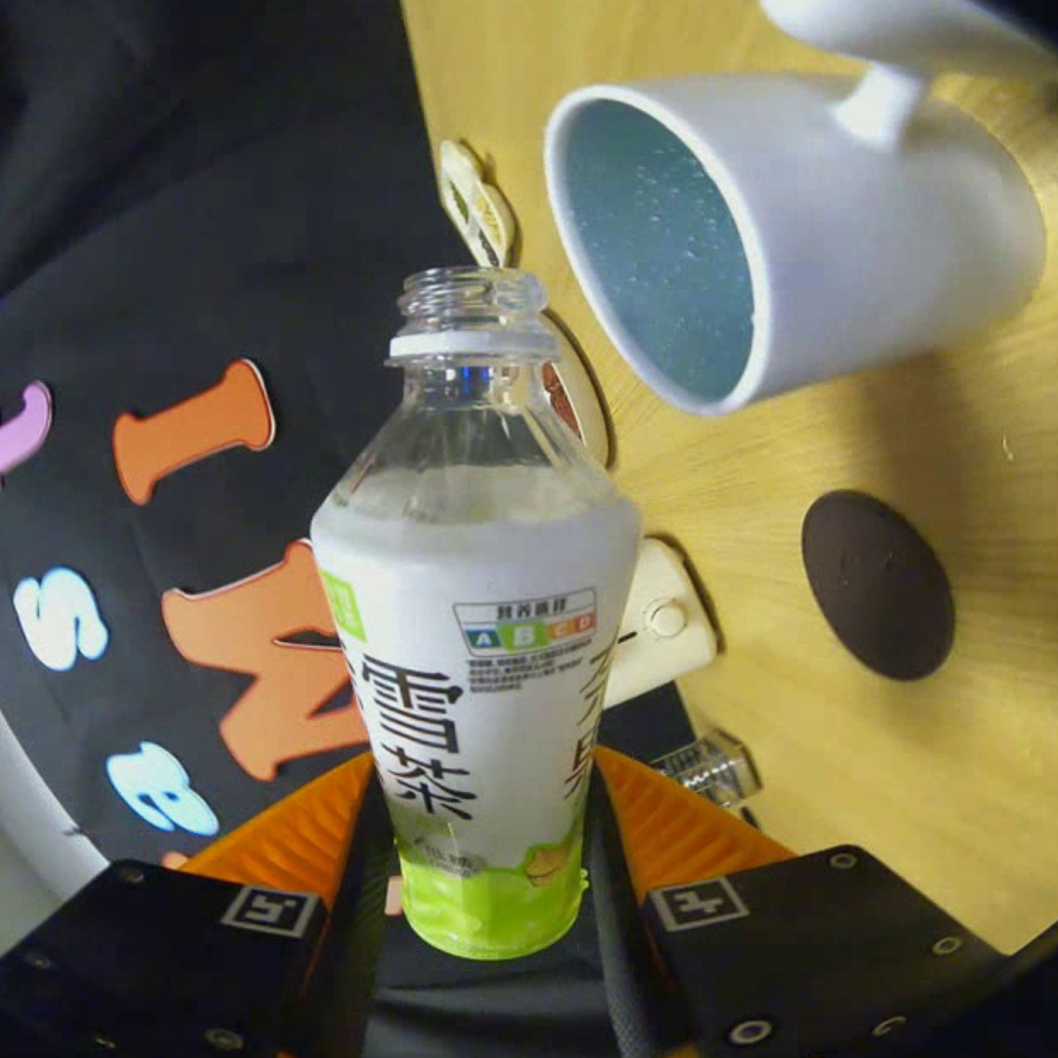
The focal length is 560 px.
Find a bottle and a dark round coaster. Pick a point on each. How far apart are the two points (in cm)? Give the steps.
Bottle: at (474, 525), depth ≈ 7.8 cm
Dark round coaster: at (874, 573), depth ≈ 18.0 cm
Difference across the image ≈ 15.7 cm
Depth difference = 18.0 - 7.8 = 10.2 cm
Distance = sqrt(difference across the image^2 + depth difference^2) = sqrt(15.7^2 + 10.2^2) = 18.7 cm
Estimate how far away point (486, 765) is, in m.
0.091
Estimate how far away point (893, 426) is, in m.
0.145
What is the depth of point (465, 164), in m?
0.428
